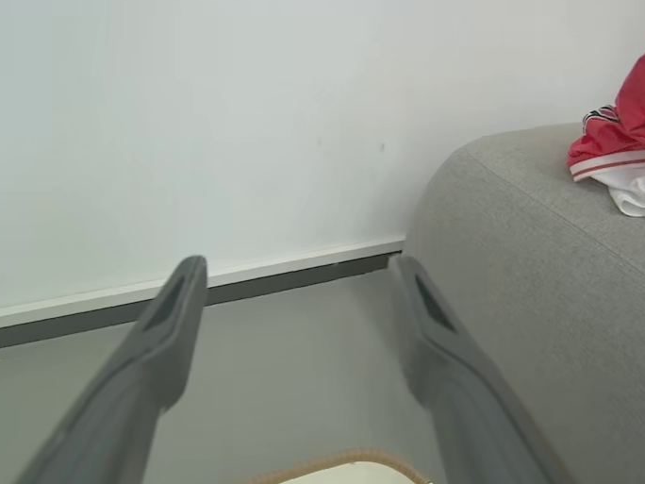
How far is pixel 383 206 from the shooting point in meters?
0.783

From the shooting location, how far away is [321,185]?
704mm

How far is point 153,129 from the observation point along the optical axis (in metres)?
0.546

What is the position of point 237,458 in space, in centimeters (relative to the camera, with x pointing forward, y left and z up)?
(53.9, 10.3, -26.5)

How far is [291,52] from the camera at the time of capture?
22.54 inches

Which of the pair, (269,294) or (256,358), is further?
(269,294)

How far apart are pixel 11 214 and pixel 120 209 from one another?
12.6 centimetres

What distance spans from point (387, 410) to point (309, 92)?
44.7 cm

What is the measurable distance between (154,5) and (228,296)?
1.421ft

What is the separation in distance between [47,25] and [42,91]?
67 mm

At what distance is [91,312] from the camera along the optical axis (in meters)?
0.644

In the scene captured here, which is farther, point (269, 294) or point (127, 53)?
point (269, 294)

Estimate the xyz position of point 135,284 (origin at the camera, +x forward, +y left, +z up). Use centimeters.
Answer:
(65.0, 27.3, -6.2)

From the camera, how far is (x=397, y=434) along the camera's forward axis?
0.601 metres

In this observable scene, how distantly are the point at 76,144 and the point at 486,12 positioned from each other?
0.584 m

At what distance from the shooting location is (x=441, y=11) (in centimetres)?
63.3

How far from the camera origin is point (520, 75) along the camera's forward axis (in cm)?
75.9

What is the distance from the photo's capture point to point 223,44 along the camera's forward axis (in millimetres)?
532

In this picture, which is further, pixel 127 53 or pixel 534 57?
pixel 534 57

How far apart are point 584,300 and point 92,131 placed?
55.7 cm

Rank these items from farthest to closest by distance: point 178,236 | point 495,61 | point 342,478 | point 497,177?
1. point 495,61
2. point 178,236
3. point 497,177
4. point 342,478

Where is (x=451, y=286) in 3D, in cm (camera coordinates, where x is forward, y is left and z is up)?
(59.0, -16.5, -5.7)

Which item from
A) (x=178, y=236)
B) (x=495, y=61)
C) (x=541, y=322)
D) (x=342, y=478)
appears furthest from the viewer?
(x=495, y=61)
